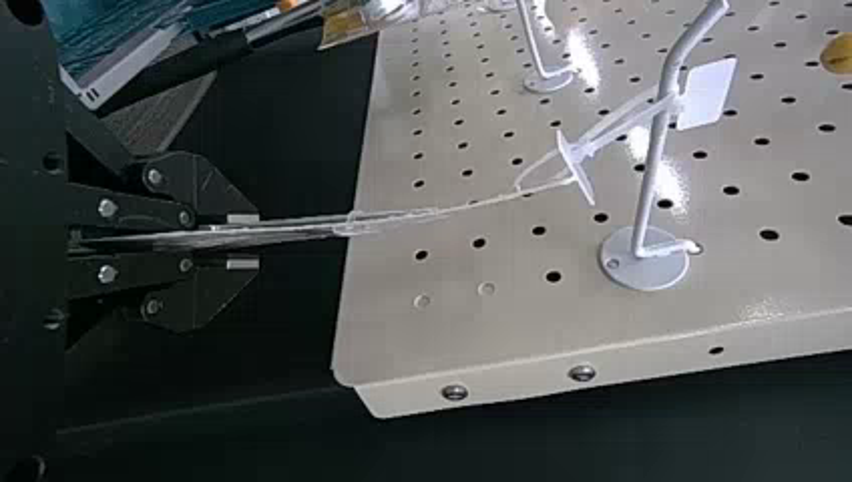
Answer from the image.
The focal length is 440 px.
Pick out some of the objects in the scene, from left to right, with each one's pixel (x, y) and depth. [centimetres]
white perforated metal board: [497, 302], 18.9 cm
white metal hook: [541, 81], 30.9 cm
white metal hook: [642, 256], 18.1 cm
white plastic tag: [706, 93], 12.9 cm

